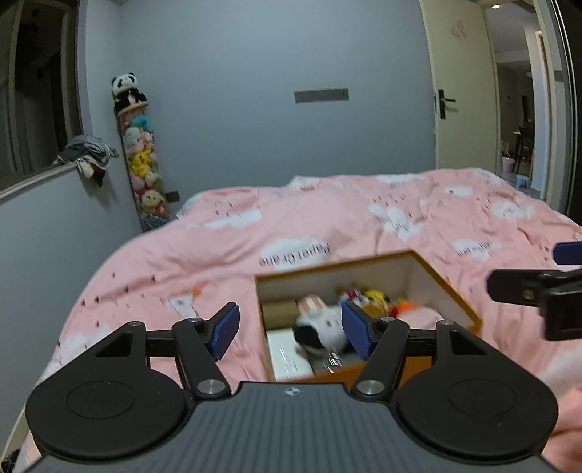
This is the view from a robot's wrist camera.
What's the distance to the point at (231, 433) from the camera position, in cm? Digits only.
4.3
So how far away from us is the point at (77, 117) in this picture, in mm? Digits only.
1315
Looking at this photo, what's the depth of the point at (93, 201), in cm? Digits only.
142.6
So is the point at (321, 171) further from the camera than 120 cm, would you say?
yep
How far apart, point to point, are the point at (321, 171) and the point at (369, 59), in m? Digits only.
1.026
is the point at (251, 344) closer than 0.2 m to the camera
nope
